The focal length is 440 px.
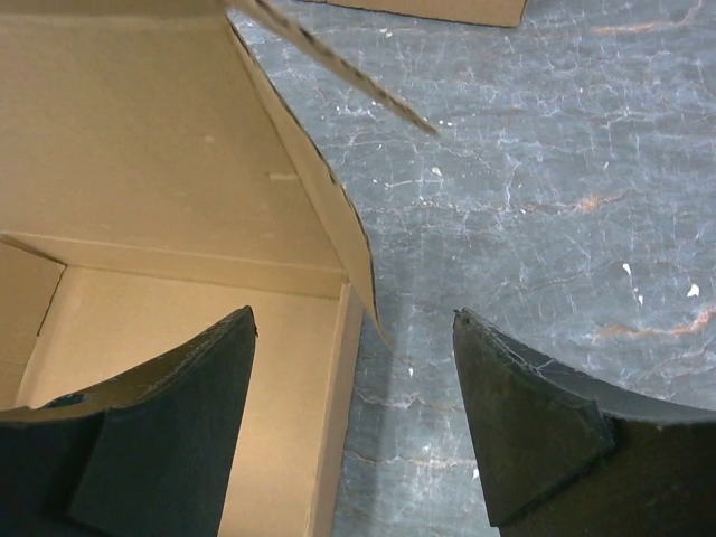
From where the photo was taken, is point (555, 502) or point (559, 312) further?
point (559, 312)

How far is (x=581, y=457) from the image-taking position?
6.5 cm

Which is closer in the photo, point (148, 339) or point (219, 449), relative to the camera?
point (219, 449)

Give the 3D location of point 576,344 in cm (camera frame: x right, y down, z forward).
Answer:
(15.7, 5.3, 31.1)

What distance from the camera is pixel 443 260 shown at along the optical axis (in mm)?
335

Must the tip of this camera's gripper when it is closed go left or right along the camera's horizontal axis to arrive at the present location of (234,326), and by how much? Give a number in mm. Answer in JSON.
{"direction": "left", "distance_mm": 34}

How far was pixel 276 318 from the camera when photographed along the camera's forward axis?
32.7cm

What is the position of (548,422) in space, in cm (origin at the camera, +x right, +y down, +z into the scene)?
(3.4, 2.7, 7.6)

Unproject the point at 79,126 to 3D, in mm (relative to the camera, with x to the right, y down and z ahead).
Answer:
(-95, -49, 147)

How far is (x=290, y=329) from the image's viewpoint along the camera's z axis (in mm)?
324

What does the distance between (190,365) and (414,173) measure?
0.960 ft

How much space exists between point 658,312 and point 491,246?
12.6cm

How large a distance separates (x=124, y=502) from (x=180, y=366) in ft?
0.098

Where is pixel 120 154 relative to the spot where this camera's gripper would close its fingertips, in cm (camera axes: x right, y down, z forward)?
(-8.7, -6.0, 1.2)

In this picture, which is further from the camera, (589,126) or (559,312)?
(589,126)

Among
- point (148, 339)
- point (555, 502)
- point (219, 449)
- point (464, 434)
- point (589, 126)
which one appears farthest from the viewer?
point (589, 126)

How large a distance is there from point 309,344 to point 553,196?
0.726 ft

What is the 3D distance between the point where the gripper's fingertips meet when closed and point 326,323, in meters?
0.175

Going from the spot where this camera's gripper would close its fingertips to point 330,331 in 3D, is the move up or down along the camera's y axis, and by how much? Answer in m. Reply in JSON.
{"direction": "down", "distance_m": 0.028}

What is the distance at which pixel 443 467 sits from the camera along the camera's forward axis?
11.63 inches

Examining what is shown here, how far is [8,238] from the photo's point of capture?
0.967 ft

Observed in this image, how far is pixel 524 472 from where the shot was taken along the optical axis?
0.287 feet

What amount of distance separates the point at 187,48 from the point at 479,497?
11.86 inches

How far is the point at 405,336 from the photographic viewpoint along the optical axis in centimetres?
32.2

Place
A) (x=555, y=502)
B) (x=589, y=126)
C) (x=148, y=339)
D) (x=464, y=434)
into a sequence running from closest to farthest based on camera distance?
(x=555, y=502)
(x=464, y=434)
(x=148, y=339)
(x=589, y=126)

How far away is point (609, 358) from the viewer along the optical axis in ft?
1.004

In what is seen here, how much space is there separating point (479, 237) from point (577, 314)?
9.0 centimetres
